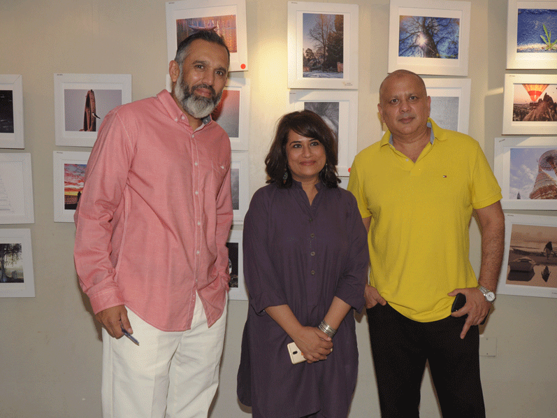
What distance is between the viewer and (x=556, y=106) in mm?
2524

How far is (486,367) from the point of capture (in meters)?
2.64

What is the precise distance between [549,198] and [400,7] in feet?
4.83

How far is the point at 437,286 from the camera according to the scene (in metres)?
1.93

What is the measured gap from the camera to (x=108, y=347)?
173cm

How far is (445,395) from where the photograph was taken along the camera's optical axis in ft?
6.50

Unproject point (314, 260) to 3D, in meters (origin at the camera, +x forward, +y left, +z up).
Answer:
(1.85, -0.16, -0.23)

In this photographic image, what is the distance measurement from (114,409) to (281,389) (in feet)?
2.29

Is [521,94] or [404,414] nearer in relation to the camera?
[404,414]

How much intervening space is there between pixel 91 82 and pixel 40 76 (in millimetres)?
327

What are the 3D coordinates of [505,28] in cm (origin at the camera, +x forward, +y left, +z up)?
(252, -137, 109)

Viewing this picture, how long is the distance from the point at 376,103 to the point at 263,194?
1.06 metres

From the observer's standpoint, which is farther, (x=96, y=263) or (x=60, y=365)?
(x=60, y=365)

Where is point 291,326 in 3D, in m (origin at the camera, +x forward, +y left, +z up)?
(1.83, -0.06, -0.51)

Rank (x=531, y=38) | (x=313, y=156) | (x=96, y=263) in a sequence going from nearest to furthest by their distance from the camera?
(x=96, y=263) < (x=313, y=156) < (x=531, y=38)

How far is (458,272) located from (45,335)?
2474 mm

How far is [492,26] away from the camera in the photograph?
2.52 metres

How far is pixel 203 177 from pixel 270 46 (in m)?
1.10

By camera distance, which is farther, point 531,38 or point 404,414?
point 531,38

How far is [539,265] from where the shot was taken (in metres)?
2.60

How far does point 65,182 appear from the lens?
256 centimetres

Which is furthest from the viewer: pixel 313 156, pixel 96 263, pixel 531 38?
pixel 531 38

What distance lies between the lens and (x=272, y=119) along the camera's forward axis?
255cm
